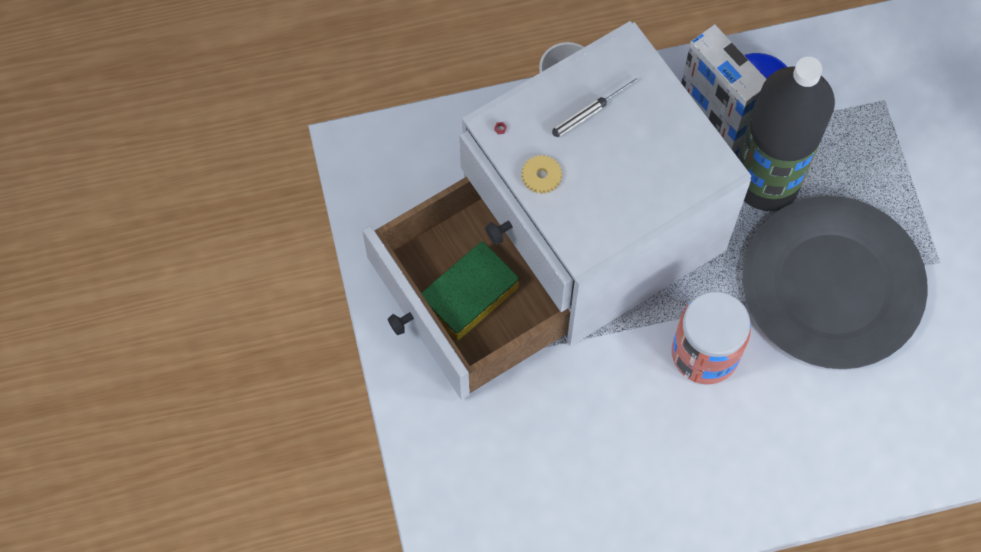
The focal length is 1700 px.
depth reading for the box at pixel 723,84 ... 2.1 metres
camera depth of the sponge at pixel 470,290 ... 2.1 metres
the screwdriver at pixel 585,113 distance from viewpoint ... 2.0 metres
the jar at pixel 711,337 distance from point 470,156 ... 0.4 metres
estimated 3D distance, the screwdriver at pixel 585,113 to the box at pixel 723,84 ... 0.2 metres
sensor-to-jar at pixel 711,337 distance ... 2.0 metres
